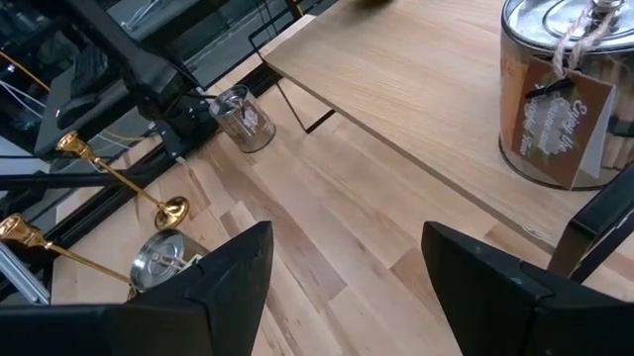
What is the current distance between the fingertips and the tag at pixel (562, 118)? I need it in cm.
roughly 9.9 centimeters
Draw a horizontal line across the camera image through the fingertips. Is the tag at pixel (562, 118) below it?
No.
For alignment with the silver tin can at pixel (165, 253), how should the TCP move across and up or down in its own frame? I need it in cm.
It's 19.1 centimeters to the left and 15.3 centimeters down.
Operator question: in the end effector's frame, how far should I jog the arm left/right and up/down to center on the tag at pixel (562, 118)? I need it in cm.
The in-plane displacement from the gripper axis to the tag at pixel (562, 118) amounts to 8.7 centimeters to the right and 3.3 centimeters up.
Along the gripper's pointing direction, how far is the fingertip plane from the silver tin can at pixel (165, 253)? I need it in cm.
I'd say 21.5 centimeters.
